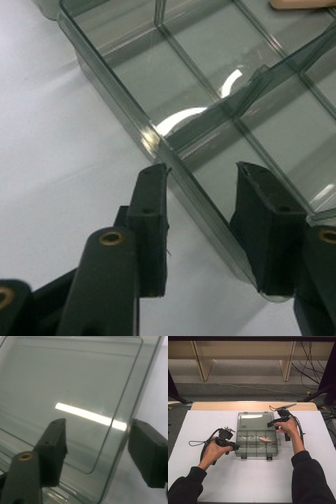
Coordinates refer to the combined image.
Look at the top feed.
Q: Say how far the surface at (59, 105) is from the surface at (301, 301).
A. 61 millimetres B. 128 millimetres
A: B.
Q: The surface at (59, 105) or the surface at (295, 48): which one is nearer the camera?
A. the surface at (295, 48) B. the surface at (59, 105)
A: B.
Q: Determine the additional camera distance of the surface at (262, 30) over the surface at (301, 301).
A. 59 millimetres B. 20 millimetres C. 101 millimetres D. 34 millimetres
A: C.
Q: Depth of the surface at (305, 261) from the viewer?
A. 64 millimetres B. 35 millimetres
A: A.
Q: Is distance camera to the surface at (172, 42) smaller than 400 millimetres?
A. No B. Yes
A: B.
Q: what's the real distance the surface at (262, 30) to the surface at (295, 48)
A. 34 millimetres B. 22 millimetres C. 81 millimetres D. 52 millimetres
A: B.
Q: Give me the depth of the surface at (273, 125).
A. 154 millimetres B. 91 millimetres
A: A.
